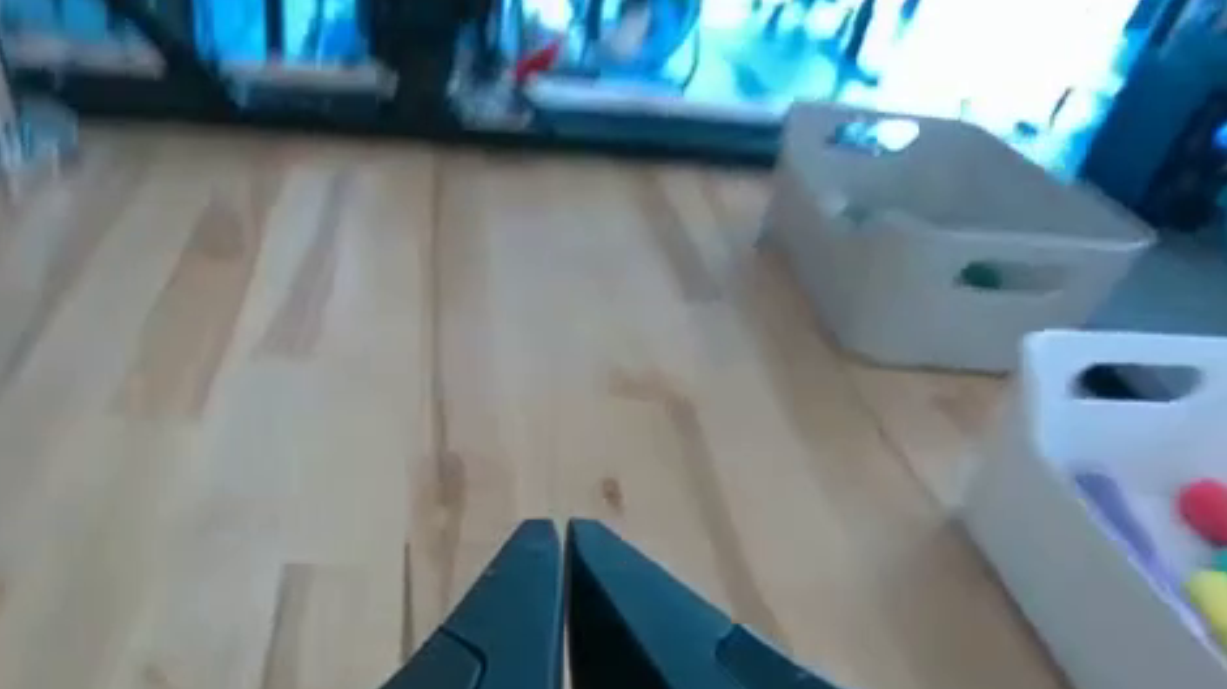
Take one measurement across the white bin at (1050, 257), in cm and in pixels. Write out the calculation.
Physical size ≈ 19.5 cm
Opposite edges: (769, 214), (1118, 279)
Apparent size = √((1118 − 769)² + (279 − 214)²) = 355 px
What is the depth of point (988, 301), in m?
0.42
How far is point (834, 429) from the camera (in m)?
0.40
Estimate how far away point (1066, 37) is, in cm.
404.4
